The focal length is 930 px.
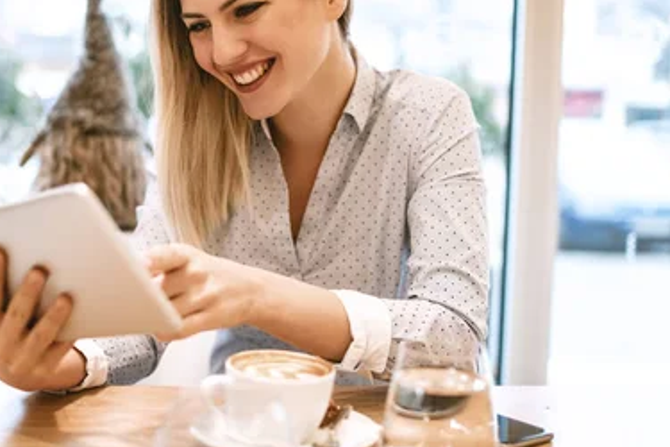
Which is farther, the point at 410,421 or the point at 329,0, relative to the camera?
the point at 329,0

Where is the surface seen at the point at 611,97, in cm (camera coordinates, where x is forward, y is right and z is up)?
(247, 73, 33)

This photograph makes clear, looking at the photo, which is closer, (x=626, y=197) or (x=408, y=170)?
(x=408, y=170)

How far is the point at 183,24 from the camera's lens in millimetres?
1491

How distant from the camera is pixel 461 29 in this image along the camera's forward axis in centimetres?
239

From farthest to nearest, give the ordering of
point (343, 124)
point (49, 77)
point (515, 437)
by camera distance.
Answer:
point (49, 77)
point (343, 124)
point (515, 437)

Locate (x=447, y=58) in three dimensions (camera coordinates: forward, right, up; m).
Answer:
(2.40, 0.29, 0.43)

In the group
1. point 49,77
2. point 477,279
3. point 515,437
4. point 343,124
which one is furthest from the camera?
point 49,77

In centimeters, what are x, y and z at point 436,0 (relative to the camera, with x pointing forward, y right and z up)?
(238, 26, 57)

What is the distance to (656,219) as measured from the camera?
2695mm

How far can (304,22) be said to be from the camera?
4.58 ft

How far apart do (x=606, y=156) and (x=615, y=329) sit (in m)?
0.62

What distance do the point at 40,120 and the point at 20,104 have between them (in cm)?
15

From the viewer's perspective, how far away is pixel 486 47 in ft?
7.84

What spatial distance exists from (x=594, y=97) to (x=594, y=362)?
755mm

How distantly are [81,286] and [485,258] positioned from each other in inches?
25.9

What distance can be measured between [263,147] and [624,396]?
1536mm

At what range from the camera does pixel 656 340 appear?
110 inches

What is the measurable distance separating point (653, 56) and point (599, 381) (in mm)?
904

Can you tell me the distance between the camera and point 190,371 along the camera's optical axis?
2017 mm

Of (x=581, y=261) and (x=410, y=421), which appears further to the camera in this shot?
(x=581, y=261)

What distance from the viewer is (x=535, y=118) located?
7.56ft

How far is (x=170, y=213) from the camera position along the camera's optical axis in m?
1.48
